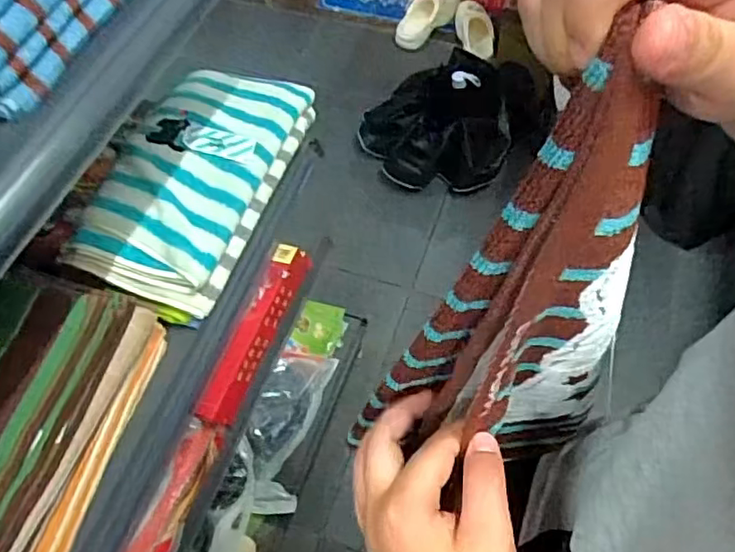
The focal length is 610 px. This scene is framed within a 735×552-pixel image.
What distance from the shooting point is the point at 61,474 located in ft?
1.878

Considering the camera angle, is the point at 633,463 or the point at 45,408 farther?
the point at 45,408

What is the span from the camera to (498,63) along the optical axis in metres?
1.821

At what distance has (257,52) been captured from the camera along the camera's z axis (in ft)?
6.359

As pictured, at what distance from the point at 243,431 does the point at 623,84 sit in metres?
0.977

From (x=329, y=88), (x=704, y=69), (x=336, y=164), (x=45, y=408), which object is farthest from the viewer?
(x=329, y=88)

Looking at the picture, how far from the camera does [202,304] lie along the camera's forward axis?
2.263ft

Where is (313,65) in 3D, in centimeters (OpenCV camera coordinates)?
(-17.7, -68.5, 200.0)

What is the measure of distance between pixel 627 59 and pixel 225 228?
0.579m

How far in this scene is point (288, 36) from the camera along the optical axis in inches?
78.82

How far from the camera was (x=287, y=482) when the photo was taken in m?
1.079

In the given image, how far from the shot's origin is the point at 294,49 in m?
1.999

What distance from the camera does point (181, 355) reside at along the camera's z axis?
714 millimetres

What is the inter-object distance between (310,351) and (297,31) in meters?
1.256

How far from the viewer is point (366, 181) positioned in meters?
1.693

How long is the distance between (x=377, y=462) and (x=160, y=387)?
440 mm

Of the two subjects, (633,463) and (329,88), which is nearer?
(633,463)

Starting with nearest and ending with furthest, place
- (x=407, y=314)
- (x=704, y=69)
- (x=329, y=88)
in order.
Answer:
(x=704, y=69), (x=407, y=314), (x=329, y=88)

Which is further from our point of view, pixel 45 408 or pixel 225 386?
pixel 225 386

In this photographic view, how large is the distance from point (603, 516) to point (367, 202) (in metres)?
1.375

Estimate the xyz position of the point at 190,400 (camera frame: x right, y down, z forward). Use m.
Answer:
(-0.227, 0.160, 0.785)

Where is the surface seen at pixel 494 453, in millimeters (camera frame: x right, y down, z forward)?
(66, 92, 318)

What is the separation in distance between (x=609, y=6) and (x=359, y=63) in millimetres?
1975
